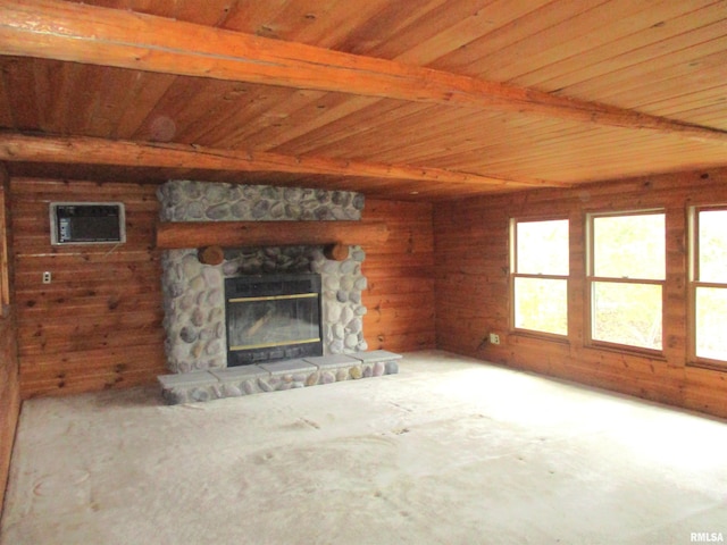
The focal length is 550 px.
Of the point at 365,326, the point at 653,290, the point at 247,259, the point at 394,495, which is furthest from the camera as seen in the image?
the point at 365,326

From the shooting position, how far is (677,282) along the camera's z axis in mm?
4777

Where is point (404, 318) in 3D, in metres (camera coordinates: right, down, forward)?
(0.56, 0.63, 7.48)

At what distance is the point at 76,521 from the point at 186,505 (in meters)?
0.56

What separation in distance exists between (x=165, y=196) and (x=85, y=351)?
69.3 inches

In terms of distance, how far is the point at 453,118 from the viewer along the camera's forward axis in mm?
3033

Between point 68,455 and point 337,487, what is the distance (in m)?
2.00

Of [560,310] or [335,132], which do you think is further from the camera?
[560,310]

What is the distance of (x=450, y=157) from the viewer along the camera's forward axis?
4219mm

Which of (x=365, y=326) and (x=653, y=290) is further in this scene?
(x=365, y=326)

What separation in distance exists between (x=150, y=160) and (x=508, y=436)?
128 inches

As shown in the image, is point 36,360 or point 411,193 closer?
point 36,360

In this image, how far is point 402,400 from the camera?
203 inches

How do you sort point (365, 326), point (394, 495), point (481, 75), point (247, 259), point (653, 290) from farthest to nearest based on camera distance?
point (365, 326) > point (247, 259) > point (653, 290) > point (394, 495) > point (481, 75)

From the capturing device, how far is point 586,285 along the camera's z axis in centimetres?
560

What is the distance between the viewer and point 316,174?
471cm

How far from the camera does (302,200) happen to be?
6.12 m

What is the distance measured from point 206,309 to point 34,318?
63.6 inches

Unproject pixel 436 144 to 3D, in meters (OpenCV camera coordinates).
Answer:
(0.50, -0.87, 3.75)

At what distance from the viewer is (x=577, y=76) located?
7.79 feet

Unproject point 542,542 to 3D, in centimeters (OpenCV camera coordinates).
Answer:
(86, 130, 265)

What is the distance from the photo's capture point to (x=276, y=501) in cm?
313

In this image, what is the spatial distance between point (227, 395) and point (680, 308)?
13.8ft
